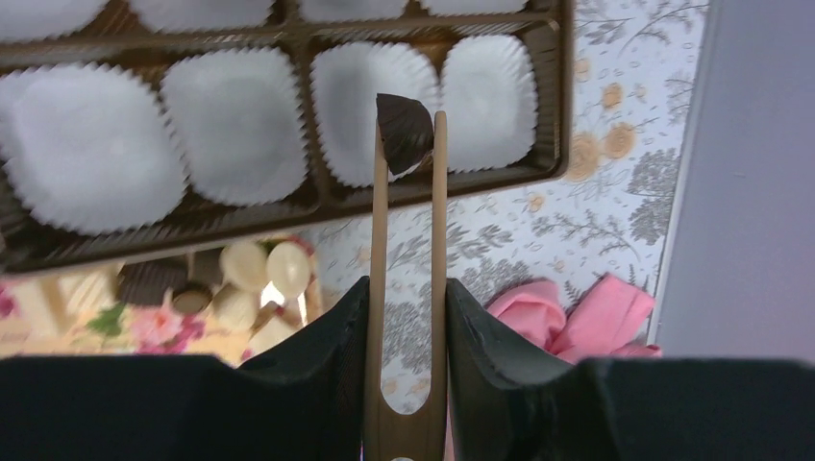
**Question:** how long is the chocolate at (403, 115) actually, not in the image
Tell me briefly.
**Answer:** Roughly 1 inch at its longest.

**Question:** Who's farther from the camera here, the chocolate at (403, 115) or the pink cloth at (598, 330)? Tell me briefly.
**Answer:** It's the pink cloth.

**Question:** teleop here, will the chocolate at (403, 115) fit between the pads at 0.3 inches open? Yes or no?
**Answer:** no

